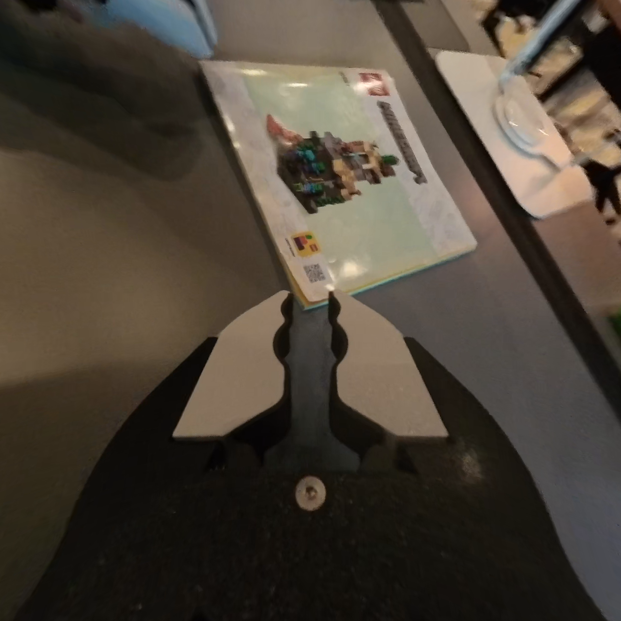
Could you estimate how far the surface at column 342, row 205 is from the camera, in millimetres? 196
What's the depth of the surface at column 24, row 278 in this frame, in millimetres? 125
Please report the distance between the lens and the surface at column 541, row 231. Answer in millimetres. 280
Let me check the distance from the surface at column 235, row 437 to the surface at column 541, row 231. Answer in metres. 0.362
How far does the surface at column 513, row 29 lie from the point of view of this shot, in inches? 86.0
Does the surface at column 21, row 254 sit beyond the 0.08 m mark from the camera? yes
